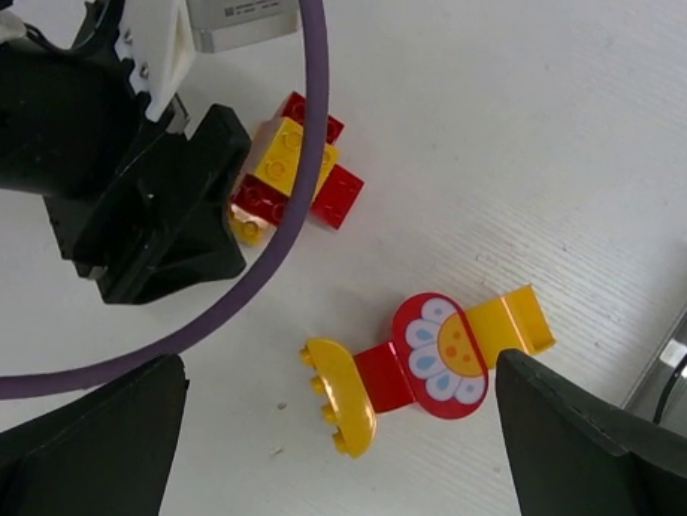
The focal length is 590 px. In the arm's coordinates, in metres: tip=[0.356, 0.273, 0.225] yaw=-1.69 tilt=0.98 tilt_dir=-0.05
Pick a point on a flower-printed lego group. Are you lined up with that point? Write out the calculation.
Flower-printed lego group: pixel (424, 359)
Spot straight below the gripper: (377, 359)
Gap right in the picture: about 0.023 m
Gap up in the picture: about 0.000 m
Picture right, in the arm's axes = (cos(yaw), sin(yaw)) = (cos(-1.69), sin(-1.69)) = (-0.119, -0.993)
Picture up, in the arm's axes = (-sin(yaw), cos(yaw)) = (0.993, -0.119)
Move = gap right * picture right + gap up * picture up = 0.023 * (-0.119, -0.993) + 0.000 * (0.993, -0.119) = (-0.003, -0.023) m
Goal = tip + move = (0.356, 0.273) + (-0.003, -0.023) = (0.353, 0.250) m
Distance to move = sqrt((-0.003)^2 + (-0.023)^2) = 0.023 m
Lined up (within 0.02 m)? 0.023 >= 0.02, so no
